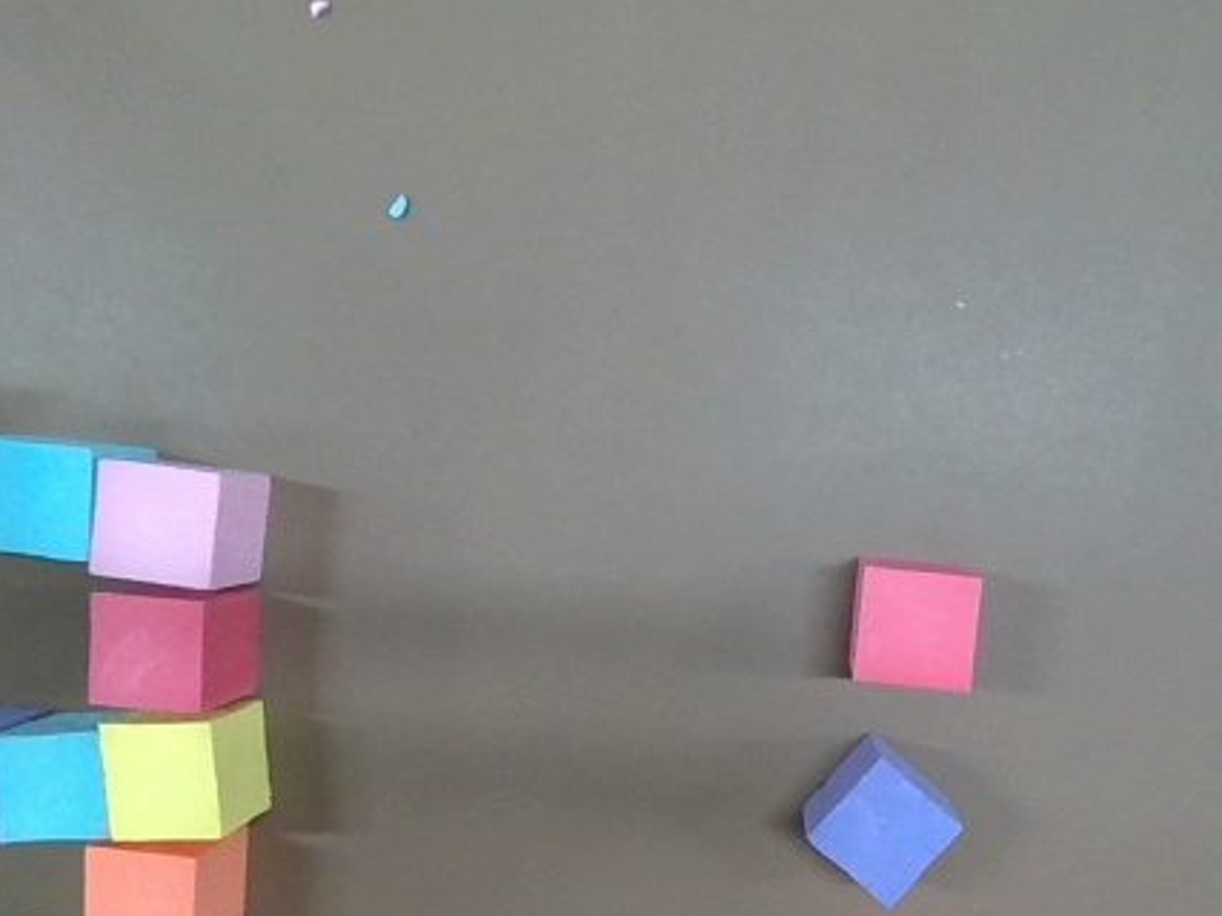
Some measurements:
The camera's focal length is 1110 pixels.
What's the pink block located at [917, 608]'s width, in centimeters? Maybe 6.3 centimeters.
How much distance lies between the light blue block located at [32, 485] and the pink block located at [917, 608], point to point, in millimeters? Just about 449 millimeters.
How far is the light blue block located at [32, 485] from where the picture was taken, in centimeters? Estimated at 55.2 centimeters.
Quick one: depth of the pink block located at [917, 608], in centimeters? Looks like 55.4 centimeters.
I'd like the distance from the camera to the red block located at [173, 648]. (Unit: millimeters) That's 558 millimeters.
